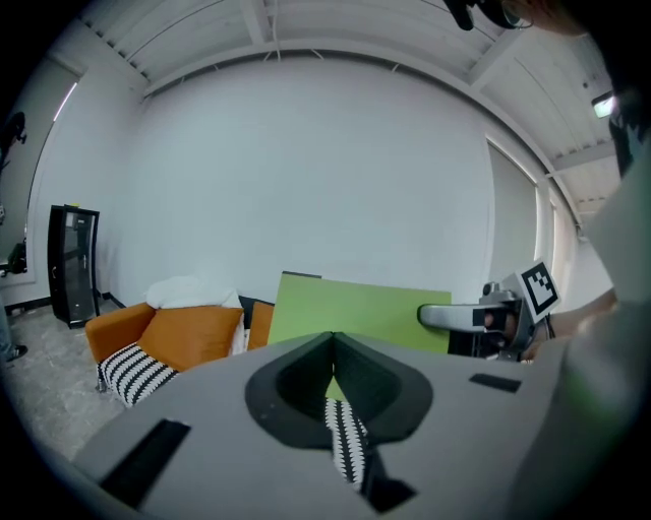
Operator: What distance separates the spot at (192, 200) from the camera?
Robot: ~81.9 cm
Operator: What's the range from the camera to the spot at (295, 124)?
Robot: ~84.1 cm
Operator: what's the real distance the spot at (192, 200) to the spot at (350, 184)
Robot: ~106.5 cm
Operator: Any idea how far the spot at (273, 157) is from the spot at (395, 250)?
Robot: ~95.5 cm
